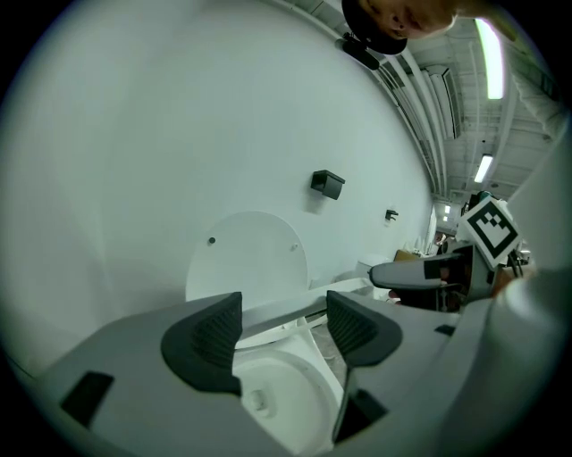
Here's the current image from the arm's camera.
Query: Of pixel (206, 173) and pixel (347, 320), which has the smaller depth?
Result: Pixel (347, 320).
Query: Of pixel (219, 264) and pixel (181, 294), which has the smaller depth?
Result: Pixel (219, 264).
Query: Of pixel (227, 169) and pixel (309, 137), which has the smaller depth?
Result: Pixel (227, 169).
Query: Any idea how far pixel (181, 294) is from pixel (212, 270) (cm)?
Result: 47 cm.
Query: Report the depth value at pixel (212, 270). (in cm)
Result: 31 cm.
